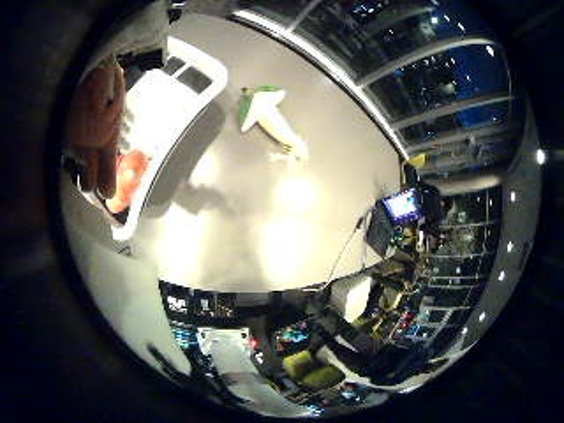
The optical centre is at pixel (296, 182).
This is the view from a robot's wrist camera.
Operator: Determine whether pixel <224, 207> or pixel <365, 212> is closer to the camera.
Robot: Pixel <224, 207>.
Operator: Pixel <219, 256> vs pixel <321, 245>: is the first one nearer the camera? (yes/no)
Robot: Yes.
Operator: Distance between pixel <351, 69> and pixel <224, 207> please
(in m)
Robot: Roughly 2.506 meters.
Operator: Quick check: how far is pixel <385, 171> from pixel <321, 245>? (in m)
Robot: Roughly 0.718 meters.
